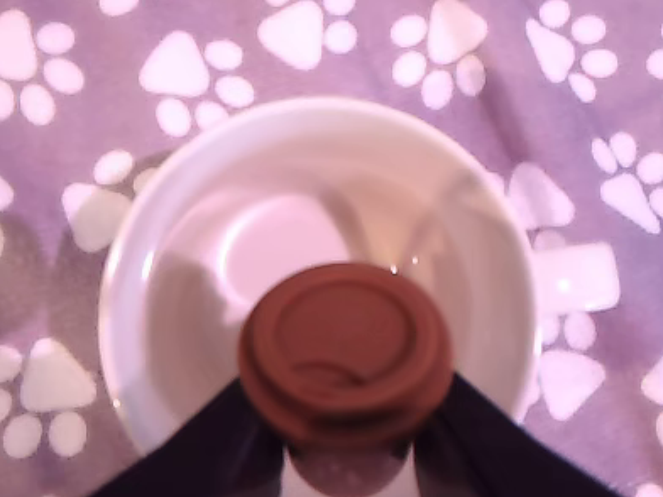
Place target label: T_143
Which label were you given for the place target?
T_143
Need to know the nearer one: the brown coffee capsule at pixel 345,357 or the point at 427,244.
the brown coffee capsule at pixel 345,357
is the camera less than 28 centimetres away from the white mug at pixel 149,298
yes
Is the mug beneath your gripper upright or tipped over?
Upright
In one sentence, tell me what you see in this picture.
My gripper is holding a small, round reddish-brown object above a white mug that sits on a purple cloth with a pale paw-print pattern.
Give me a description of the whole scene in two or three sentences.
A white mug with its handle pointing right stands on a purple fabric covered in light paw prints. In front of it, the dark fingers of my gripper hold a round reddish-brown object that looks like a coffee capsule. The view is from above, looking down into the mug.
